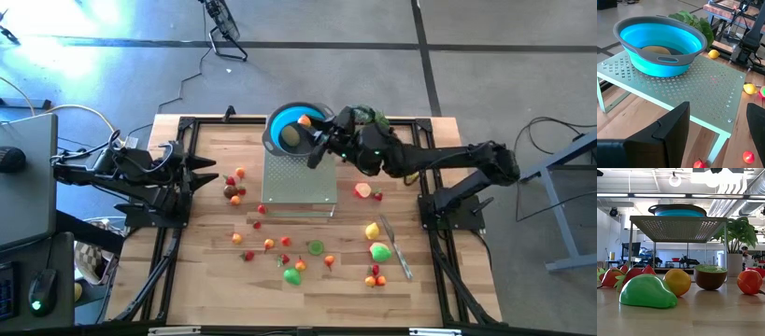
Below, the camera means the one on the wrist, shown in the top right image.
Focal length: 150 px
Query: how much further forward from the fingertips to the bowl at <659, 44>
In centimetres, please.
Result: Approx. 33.4 centimetres.
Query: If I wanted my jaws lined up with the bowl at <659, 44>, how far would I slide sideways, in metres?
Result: 0.136 metres to the left, more or less.
